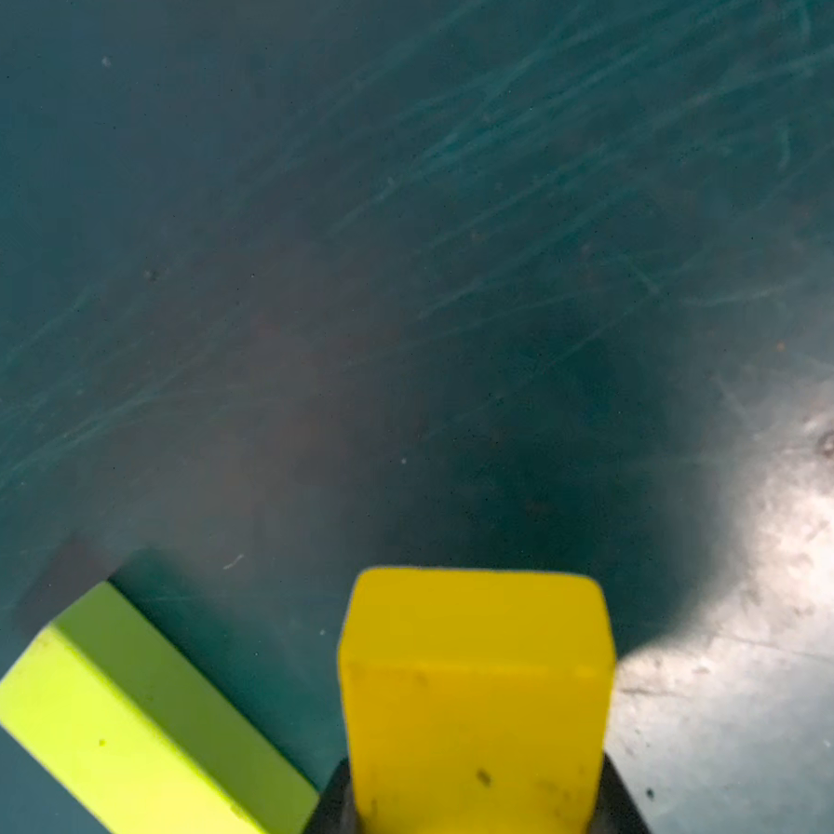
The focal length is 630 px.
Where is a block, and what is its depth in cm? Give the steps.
Position in the image: (101, 701)
Edge pixels: (95, 816), (217, 692)
Size in pixels = sqrt((217 - 95)**2 + (816 - 692)**2) = 174 px
Real size ~ 3.2 cm
Depth = focal length * real size / size in pixels = 630 * 3.2 / 174 = 11.6 cm
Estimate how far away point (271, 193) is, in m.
0.095
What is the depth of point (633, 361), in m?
0.091
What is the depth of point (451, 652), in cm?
7.0
